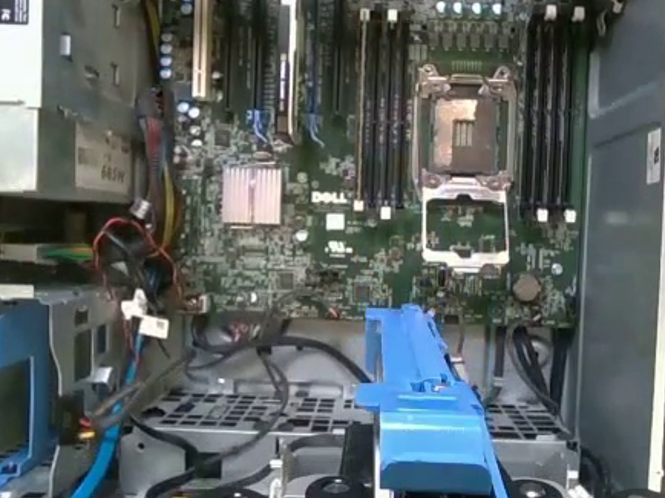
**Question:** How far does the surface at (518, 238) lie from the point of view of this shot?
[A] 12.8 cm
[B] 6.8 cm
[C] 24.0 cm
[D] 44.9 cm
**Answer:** [D] 44.9 cm

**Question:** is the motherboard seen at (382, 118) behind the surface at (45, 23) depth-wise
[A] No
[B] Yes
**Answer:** [B] Yes

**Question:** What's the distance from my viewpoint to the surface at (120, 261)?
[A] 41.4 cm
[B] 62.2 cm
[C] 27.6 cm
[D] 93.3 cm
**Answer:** [A] 41.4 cm

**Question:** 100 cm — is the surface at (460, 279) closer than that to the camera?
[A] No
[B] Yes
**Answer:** [B] Yes

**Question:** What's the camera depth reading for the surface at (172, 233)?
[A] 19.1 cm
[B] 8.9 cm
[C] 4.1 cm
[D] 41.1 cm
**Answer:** [D] 41.1 cm

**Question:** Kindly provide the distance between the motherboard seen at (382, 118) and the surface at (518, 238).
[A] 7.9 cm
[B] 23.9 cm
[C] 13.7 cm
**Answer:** [C] 13.7 cm

